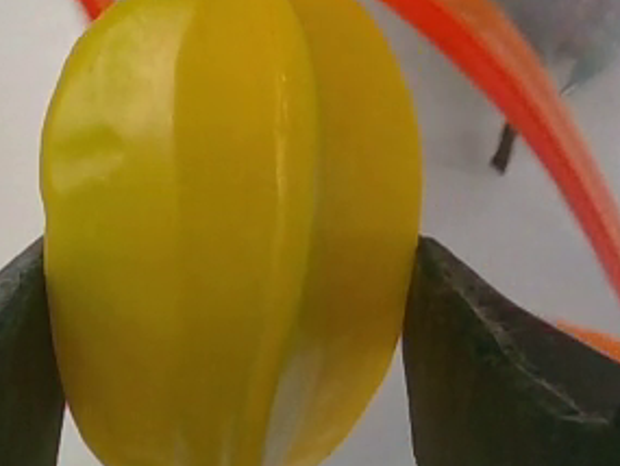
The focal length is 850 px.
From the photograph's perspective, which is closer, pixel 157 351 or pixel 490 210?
pixel 157 351

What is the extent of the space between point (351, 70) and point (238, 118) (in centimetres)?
2.0

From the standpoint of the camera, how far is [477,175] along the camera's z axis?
30.9cm

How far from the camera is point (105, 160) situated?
0.11 m

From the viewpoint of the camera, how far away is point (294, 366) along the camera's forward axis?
0.11 metres

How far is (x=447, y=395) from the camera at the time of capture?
0.12 metres

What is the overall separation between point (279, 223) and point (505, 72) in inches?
1.89

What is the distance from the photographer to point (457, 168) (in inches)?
12.02

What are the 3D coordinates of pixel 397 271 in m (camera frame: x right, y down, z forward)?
(0.012, 0.005, 0.125)

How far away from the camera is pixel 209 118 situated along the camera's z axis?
4.17 inches

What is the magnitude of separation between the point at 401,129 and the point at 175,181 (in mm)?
35

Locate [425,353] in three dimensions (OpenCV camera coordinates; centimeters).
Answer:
(1.7, 1.7, 12.8)

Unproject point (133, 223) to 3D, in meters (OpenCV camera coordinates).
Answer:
(-0.023, -0.001, 0.110)

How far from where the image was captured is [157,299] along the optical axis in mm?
110

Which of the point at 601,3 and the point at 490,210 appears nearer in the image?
the point at 601,3

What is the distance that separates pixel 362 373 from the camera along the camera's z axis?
12.7 centimetres

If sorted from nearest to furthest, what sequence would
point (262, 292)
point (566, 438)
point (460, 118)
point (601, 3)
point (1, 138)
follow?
point (566, 438) < point (262, 292) < point (601, 3) < point (1, 138) < point (460, 118)

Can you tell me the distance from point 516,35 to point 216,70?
0.05m

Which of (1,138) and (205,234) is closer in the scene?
(205,234)

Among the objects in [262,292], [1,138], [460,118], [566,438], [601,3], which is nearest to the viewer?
[566,438]

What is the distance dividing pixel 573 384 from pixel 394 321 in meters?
0.04

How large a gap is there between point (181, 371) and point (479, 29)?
65 millimetres

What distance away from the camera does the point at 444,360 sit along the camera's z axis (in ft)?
0.38
